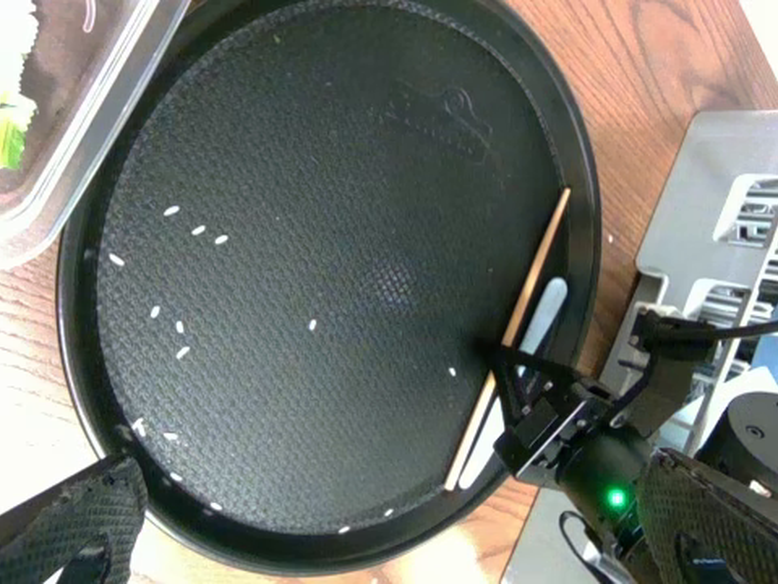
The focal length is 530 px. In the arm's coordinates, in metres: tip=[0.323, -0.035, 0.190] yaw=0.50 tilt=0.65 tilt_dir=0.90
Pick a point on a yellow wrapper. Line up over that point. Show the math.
Yellow wrapper: pixel (10, 138)
Where the gripper would land: (158, 291)
Gap right in the image ≈ -0.050 m
Gap up in the image ≈ 0.066 m
Image right, in the arm's axes = (cos(yaw), sin(yaw)) = (cos(0.50), sin(0.50)) = (0.878, 0.479)
Image up, in the arm's axes = (-sin(yaw), cos(yaw)) = (-0.479, 0.878)
Move = gap right × image right + gap up × image up = -0.050 × (0.878, 0.479) + 0.066 × (-0.479, 0.878) = (-0.076, 0.034) m
Target = tip + move = (0.323, -0.035) + (-0.076, 0.034) = (0.247, -0.001) m
Distance to move = √((-0.076)² + 0.034²) = 0.083 m
Lined up before moving (within 0.02 m)? 0.083 ≥ 0.02, so no
